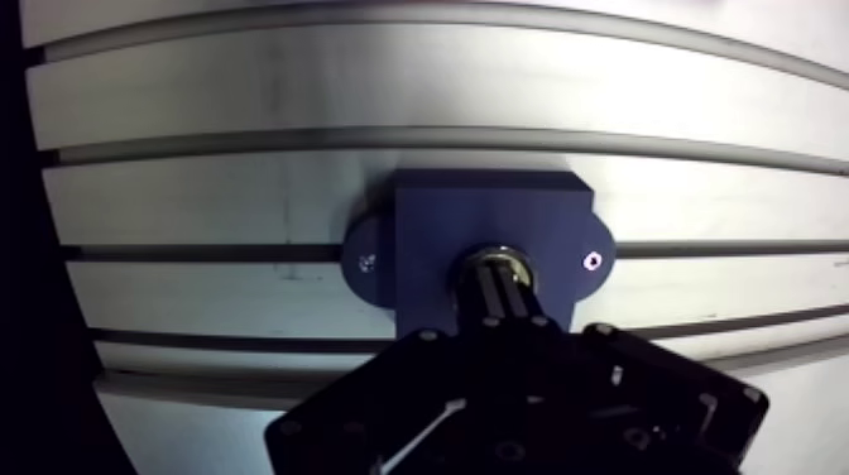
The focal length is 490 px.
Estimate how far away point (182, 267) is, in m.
0.208
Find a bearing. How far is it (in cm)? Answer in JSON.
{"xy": [497, 255], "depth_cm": 17.7}
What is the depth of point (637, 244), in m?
0.215
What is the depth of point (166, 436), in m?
0.239
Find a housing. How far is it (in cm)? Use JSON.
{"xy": [423, 234], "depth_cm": 17.7}
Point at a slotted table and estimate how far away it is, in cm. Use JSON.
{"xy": [190, 113], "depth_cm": 17.8}
